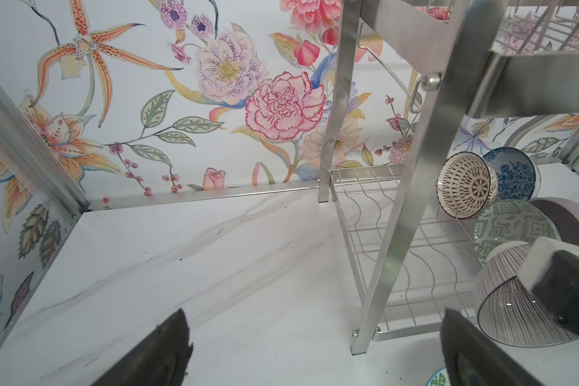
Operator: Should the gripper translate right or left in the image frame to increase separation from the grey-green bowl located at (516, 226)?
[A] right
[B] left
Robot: B
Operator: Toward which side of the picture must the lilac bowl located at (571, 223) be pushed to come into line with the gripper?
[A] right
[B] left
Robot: B
